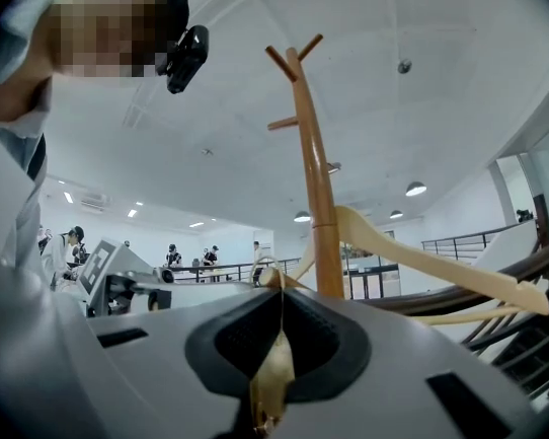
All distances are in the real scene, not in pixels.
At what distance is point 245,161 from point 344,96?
2.562m

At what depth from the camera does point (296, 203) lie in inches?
219.71

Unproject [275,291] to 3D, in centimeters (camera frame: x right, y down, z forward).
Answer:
(0.0, 5.2, 10.6)

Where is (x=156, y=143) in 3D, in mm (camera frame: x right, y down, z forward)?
(-2449, -1518, 2518)

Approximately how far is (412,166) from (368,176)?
1.414 metres

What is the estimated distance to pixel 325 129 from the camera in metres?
2.718

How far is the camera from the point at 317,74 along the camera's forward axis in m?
1.680

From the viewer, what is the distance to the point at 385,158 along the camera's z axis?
3254 millimetres

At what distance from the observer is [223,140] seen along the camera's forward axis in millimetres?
2882

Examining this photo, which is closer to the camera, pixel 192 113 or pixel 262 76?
pixel 262 76

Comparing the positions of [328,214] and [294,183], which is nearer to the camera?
[328,214]

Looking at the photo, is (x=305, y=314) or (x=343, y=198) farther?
(x=343, y=198)

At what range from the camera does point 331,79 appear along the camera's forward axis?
1.732m

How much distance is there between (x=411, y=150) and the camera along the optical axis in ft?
9.229

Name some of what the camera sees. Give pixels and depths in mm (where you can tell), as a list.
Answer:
- pole (318, 195): 176 mm
- umbrella cloth (271, 371)

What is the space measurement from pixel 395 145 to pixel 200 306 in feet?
14.439

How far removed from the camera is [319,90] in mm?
1946

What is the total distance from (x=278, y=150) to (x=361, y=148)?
199.9 centimetres
